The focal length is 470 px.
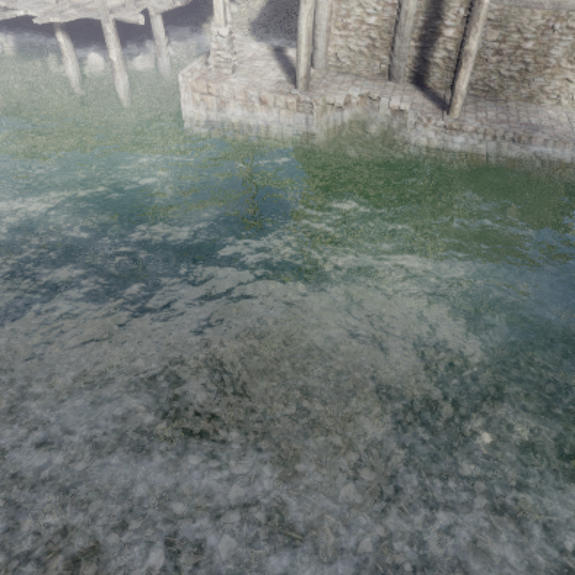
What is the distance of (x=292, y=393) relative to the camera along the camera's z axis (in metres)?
7.90

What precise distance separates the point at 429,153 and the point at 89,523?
12455mm

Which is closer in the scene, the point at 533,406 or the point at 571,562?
the point at 571,562

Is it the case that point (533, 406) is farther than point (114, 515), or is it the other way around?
point (533, 406)

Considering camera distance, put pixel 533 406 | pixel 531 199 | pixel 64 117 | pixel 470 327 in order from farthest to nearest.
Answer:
pixel 64 117, pixel 531 199, pixel 470 327, pixel 533 406

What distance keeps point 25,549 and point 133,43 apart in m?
19.0

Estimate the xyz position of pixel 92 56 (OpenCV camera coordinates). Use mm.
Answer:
(-7146, -8702, 19061)

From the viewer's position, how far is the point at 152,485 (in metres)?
6.74

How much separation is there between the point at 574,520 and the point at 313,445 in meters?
3.86

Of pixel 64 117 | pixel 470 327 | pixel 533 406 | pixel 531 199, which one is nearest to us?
pixel 533 406

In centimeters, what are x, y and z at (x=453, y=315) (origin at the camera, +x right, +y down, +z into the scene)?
(345, 59, 922)

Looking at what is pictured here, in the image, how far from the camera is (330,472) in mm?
6753

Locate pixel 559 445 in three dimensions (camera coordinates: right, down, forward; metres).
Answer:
(4.37, 2.54, 6.88)

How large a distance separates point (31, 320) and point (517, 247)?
10605 mm

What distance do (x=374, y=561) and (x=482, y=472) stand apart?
214 cm

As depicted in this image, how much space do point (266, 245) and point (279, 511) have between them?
6.13m

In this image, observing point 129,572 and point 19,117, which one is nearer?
point 129,572

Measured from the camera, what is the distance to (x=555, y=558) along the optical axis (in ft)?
18.4

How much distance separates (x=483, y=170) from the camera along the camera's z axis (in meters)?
13.5

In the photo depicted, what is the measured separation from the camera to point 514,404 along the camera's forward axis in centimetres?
752

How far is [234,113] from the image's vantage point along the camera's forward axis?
15.0m

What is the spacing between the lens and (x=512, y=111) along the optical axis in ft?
46.2

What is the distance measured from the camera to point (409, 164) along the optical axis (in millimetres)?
13844
